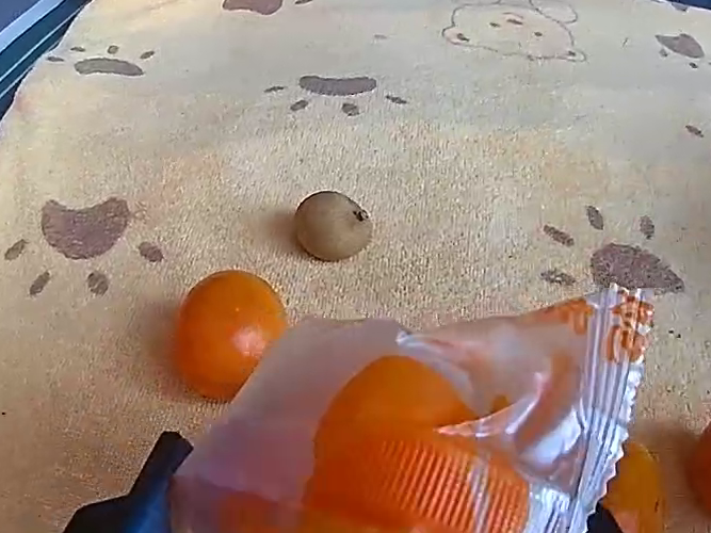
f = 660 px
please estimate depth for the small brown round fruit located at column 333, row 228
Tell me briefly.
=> It's 9.6 inches away.
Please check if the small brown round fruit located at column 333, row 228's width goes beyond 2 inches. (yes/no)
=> no
